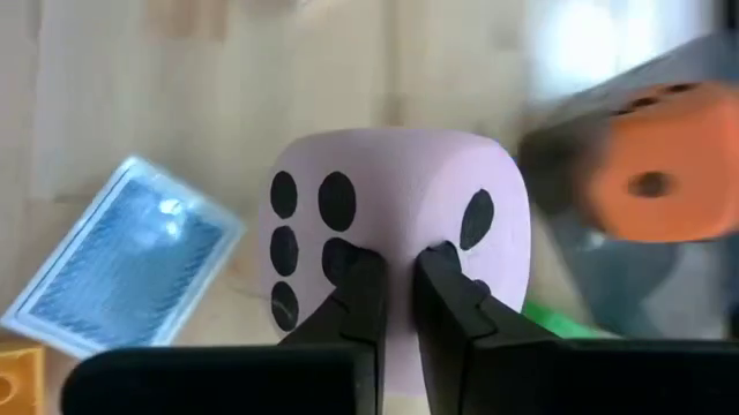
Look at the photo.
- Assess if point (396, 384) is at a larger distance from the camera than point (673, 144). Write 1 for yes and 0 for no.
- 0
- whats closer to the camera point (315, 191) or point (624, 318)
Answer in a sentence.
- It's point (315, 191).
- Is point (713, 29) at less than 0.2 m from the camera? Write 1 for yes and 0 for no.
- 0
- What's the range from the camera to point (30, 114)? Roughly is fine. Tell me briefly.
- 0.18 m or so.
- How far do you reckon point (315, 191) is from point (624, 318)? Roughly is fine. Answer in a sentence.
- I get 0.32 m.
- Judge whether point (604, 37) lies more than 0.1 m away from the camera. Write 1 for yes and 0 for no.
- 1
